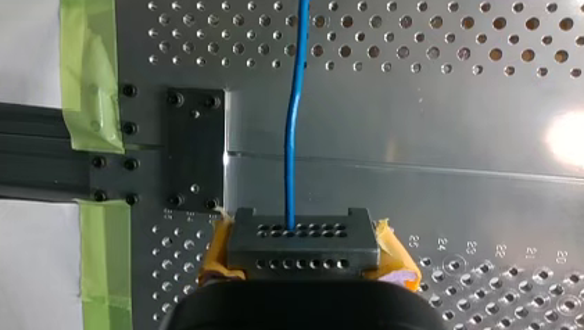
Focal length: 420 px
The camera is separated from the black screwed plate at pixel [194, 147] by 33.2cm.
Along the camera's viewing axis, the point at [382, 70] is 29.7cm out.
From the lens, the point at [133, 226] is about 35.9cm away.
